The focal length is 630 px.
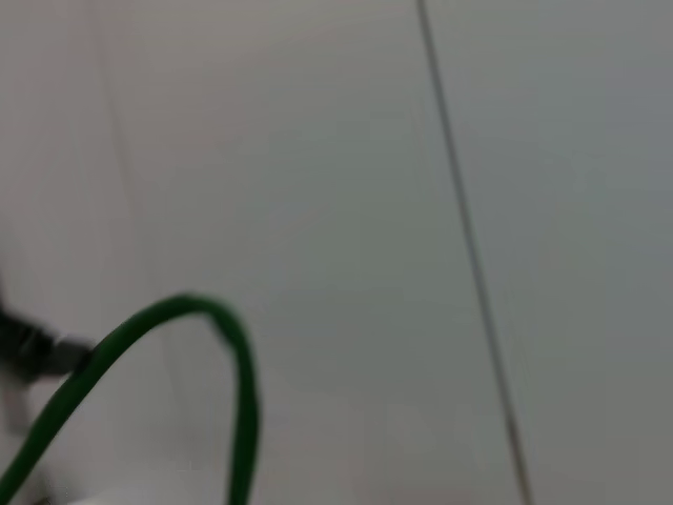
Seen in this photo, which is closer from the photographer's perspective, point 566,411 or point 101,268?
point 566,411

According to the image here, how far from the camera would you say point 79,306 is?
2.710ft

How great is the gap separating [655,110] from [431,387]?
0.789 feet

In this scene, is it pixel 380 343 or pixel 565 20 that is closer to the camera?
pixel 565 20

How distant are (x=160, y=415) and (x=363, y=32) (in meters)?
0.52

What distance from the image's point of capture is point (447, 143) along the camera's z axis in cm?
41.2

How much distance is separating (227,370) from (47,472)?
0.56 m

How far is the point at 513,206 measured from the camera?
0.39 m

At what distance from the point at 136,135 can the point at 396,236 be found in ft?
1.15

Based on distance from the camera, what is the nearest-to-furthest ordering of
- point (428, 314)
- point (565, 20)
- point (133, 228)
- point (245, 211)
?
1. point (565, 20)
2. point (428, 314)
3. point (245, 211)
4. point (133, 228)

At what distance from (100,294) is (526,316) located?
55.9 centimetres

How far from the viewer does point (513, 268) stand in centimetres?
40.0

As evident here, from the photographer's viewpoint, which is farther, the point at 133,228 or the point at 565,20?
the point at 133,228

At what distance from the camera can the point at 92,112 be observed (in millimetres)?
724

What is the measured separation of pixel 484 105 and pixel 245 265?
0.28 meters

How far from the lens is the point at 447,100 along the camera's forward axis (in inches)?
15.91

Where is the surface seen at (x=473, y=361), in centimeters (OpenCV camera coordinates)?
(8.9, 7.4, 43.7)

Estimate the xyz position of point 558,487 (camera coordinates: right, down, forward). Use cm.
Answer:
(13.8, 15.0, 41.3)

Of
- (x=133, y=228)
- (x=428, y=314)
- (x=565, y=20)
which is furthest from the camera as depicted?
(x=133, y=228)

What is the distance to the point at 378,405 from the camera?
50.5 centimetres

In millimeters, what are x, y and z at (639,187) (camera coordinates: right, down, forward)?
(154, -34, 335)

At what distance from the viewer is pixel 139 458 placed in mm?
810

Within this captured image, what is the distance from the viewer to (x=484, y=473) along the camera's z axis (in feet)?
1.48
